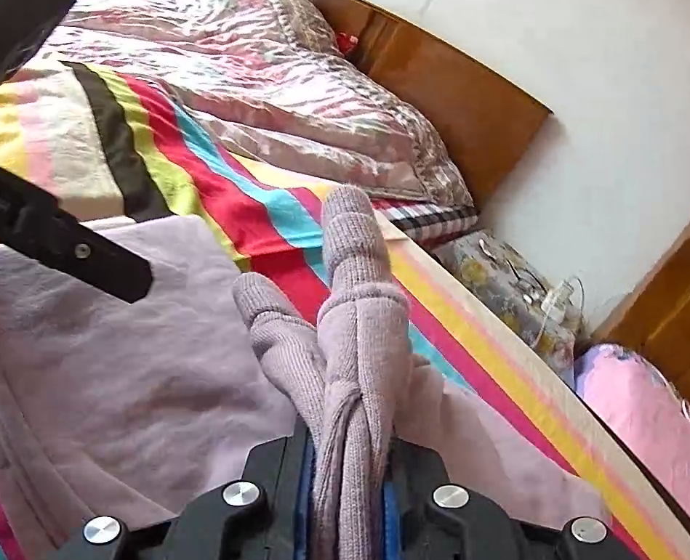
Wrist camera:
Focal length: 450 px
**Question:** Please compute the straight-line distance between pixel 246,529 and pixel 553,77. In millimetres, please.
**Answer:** 1682

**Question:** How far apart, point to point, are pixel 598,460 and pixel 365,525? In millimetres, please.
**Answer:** 470

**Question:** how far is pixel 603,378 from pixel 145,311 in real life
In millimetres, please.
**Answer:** 1140

